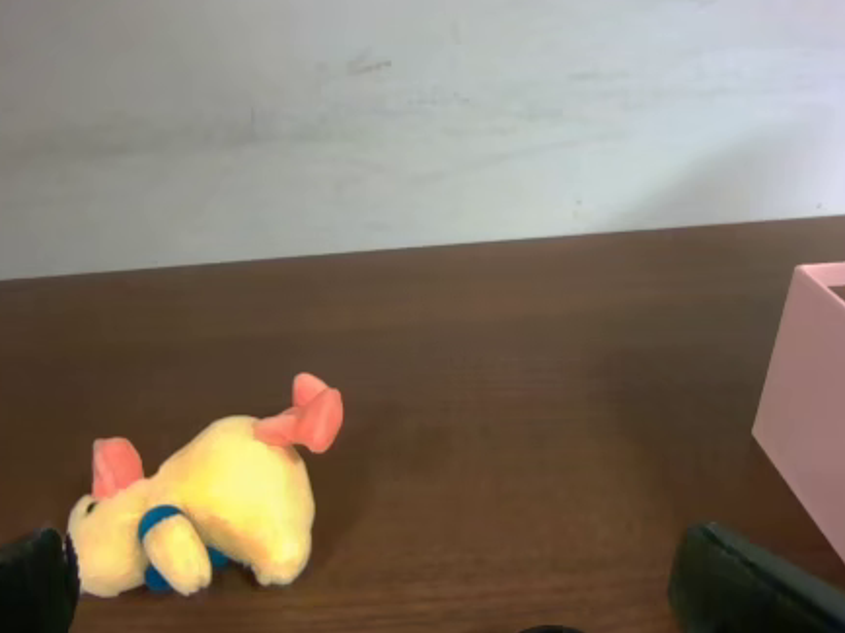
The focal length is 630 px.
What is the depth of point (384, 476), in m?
0.353
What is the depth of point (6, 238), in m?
0.641
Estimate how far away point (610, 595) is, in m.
0.274
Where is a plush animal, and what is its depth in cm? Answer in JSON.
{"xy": [222, 509], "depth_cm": 28.7}
